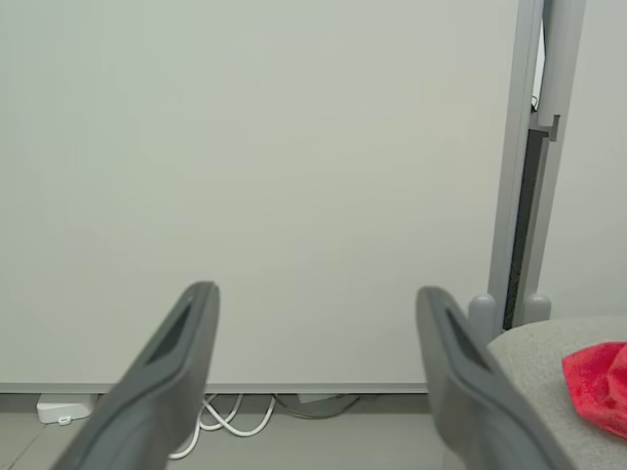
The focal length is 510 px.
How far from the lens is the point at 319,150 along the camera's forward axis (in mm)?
687

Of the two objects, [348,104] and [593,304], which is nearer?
[348,104]

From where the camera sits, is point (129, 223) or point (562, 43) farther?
point (129, 223)

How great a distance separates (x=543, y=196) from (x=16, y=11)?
726 millimetres

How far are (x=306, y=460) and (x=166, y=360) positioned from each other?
0.756 m

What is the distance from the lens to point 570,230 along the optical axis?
2.314 feet

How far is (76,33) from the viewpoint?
654mm

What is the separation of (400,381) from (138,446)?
78.7 cm

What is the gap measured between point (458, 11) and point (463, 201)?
0.239 metres

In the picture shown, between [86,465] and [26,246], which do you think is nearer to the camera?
[86,465]

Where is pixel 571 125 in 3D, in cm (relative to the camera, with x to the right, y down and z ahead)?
(33.4, -14.2, 65.6)

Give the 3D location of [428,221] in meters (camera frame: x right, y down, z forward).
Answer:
(0.162, -0.019, 0.713)

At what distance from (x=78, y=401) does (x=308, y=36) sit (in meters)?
0.715

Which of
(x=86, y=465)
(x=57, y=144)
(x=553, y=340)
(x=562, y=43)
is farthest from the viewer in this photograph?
(x=57, y=144)

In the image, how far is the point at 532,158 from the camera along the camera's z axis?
0.687 meters

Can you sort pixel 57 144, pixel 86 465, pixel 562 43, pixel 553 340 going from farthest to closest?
pixel 57 144
pixel 562 43
pixel 553 340
pixel 86 465

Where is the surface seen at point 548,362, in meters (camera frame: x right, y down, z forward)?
(0.196, 0.107, 0.407)

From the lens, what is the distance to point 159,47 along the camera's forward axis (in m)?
0.654

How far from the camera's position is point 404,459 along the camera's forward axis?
0.756 meters

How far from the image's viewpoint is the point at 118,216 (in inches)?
28.99

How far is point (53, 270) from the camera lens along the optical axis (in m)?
0.772

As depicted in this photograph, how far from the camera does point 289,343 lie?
0.794m

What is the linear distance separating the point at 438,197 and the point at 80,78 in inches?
19.73
